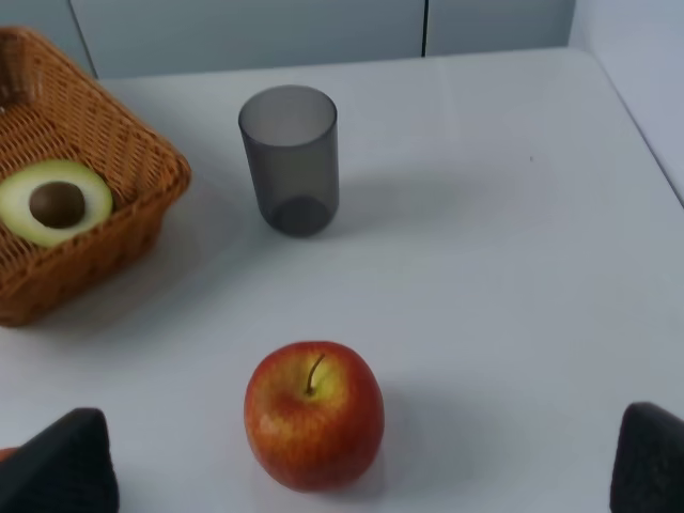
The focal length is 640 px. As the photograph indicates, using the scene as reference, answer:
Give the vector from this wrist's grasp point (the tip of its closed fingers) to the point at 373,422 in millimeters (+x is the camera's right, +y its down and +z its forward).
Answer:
(13, 56, 225)

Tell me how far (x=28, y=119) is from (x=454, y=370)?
448 mm

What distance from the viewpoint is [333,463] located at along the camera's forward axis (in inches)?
13.14

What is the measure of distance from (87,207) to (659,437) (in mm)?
436

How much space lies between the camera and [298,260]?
0.495 metres

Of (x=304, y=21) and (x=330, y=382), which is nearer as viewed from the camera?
(x=330, y=382)

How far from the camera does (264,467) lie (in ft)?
1.159

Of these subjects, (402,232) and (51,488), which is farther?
(402,232)

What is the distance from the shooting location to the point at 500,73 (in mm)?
637

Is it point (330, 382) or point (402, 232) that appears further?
point (402, 232)

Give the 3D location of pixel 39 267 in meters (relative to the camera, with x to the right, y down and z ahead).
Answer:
(-0.190, 0.004, 0.411)

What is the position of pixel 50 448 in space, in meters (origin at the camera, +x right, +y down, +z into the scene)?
(-0.044, 0.029, 0.100)

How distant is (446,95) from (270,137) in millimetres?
207

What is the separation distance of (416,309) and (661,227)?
207 millimetres

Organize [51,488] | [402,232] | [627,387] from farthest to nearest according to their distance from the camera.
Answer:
[402,232], [627,387], [51,488]

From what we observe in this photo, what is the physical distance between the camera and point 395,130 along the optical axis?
1.929ft

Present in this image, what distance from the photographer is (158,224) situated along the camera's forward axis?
48.4 centimetres

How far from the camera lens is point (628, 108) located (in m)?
0.596

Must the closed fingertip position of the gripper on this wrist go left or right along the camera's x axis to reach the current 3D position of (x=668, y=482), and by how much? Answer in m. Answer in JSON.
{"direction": "right", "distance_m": 0.046}

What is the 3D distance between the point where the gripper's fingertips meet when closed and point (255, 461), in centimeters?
29.4

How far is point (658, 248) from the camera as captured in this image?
48.9 centimetres

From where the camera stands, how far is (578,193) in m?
0.528

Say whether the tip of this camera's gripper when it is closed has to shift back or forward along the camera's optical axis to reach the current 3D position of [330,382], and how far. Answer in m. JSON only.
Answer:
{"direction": "forward", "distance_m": 0.228}

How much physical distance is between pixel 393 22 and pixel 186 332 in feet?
1.454

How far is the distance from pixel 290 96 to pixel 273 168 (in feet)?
0.222

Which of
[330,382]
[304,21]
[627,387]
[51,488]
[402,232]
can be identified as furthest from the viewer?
[304,21]

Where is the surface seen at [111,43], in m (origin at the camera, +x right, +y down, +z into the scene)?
(-0.258, -0.246, 0.736)
